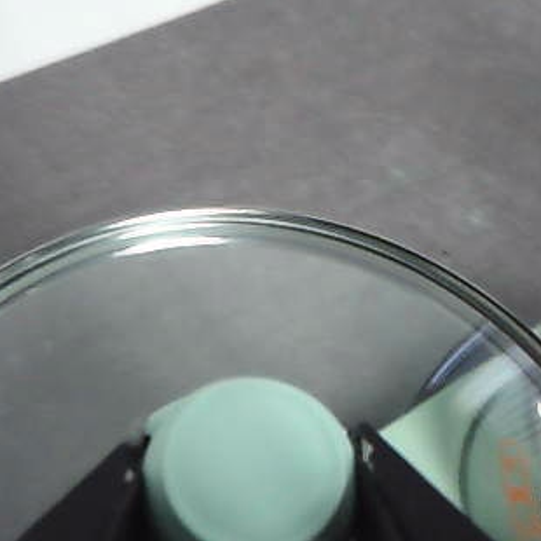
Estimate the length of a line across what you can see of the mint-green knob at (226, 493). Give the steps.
Real size ≈ 2.7 cm
Opposite edges: (147, 493), (351, 493)
Size in pixels = 351 - 147 = 204 px
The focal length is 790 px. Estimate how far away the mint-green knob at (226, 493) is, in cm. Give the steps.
Depth = focal length · real size / size in pixels = 790 · 2.7 / 204 = 10.5 cm
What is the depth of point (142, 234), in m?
0.177
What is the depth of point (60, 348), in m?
0.167
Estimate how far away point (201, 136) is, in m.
0.563
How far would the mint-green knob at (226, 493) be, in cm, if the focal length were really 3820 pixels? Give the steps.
Depth = focal length · real size / size in pixels = 3820 · 2.7 / 204 = 50.6 cm
